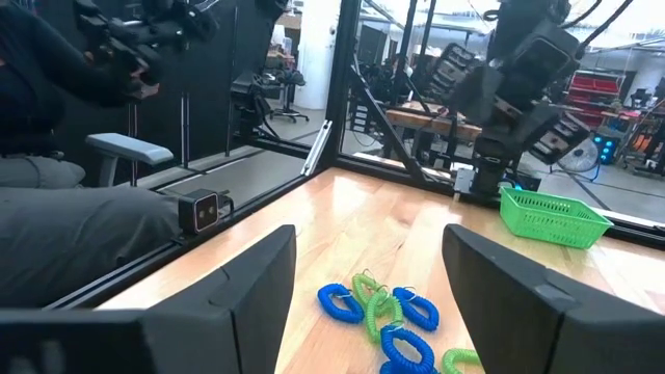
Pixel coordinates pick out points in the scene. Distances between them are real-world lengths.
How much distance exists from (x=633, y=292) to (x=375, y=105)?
55.6 centimetres

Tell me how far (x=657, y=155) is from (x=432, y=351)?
5280 mm

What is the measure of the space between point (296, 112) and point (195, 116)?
6.264 feet

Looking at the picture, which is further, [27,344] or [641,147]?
[641,147]

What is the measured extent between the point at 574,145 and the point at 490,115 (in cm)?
9.9

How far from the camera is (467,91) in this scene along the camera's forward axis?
381 mm

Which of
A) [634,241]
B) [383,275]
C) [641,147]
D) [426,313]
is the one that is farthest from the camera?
[641,147]

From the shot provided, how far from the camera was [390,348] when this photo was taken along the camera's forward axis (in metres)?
0.292

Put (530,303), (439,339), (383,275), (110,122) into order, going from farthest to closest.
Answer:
(110,122), (383,275), (439,339), (530,303)

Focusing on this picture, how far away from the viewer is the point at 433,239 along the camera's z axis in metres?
0.539

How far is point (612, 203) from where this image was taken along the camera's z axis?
3.417 meters

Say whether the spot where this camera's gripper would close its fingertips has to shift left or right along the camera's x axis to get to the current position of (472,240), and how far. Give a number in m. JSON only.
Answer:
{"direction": "right", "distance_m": 0.027}

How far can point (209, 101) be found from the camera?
3.308 metres

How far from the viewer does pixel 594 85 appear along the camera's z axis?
12.434 ft

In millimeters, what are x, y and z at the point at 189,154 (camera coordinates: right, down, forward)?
(-1382, -331, 3256)

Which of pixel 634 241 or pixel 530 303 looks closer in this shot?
pixel 530 303

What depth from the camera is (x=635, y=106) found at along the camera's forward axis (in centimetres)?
377.1

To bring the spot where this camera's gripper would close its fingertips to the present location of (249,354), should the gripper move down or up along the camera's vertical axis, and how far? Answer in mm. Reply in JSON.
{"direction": "down", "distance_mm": 20}

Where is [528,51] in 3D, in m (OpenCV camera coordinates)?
(0.215, -0.150, 0.364)

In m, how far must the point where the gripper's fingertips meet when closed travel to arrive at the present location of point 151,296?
0.310

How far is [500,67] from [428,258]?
0.873 feet

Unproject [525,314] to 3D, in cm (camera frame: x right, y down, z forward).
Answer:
(3.9, 2.5, 6.7)

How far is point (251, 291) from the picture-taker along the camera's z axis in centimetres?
7.1

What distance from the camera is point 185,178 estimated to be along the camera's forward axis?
117.00 inches

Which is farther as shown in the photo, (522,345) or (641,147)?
(641,147)

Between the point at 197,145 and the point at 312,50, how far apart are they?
7.287ft

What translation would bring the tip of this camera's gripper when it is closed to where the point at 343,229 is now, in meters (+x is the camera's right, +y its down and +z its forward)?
(0.008, 0.046, 0.420)
